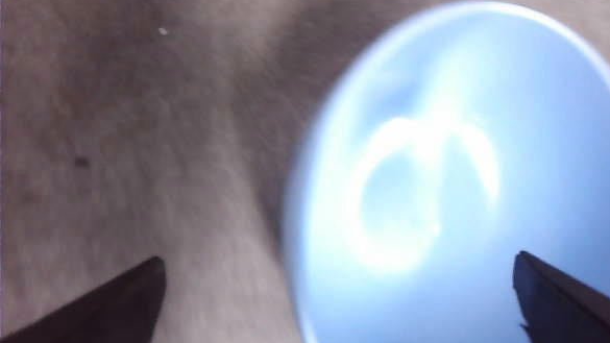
Is the bowl near (x=468, y=204) sitting left or right of the fingertips?
right
Along the gripper's forward direction, how far do the fingertips have left to the bowl near (x=468, y=204), in cm? A rough figure will do. Leave out the unit.
7
